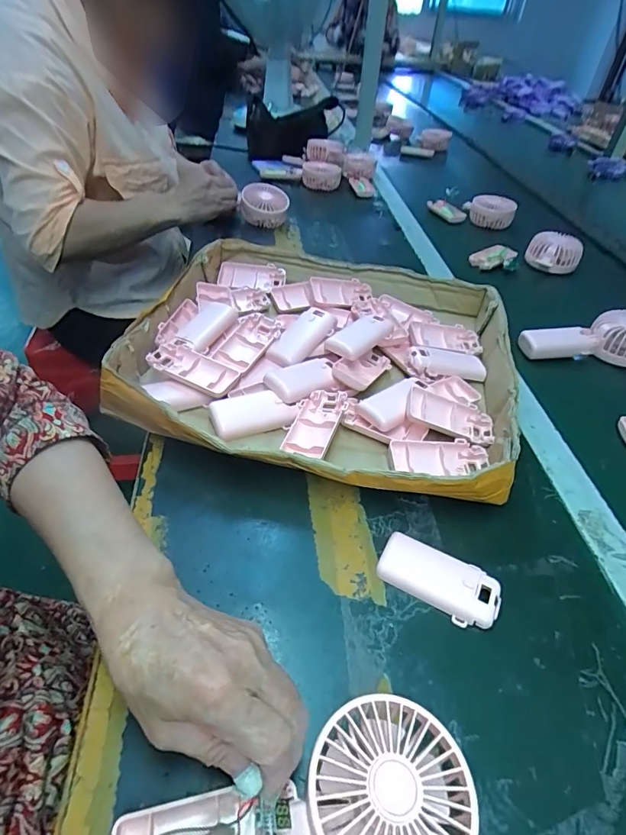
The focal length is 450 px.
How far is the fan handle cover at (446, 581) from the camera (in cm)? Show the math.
Edges: (381, 553), (499, 612)
Real size ≈ 10.4 cm
Size in the image = √((499 − 381)² + (612 − 553)²) = 132 px
Distance = focal length × real size / size in the image = 450 × 10.4 / 132 = 35.5 cm
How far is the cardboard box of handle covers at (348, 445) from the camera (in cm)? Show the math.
Edges: (104, 356), (519, 432)
Real size ≈ 49.2 cm
Size in the image = √((519 − 104)² + (432 − 356)²) = 422 px
Distance = focal length × real size / size in the image = 450 × 49.2 / 422 = 52.5 cm
